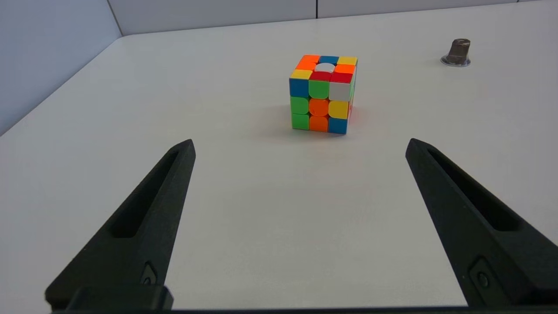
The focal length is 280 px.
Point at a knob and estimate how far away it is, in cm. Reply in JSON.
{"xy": [456, 52], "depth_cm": 36.8}
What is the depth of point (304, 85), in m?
0.255
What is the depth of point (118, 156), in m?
0.281
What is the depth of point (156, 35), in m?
0.563
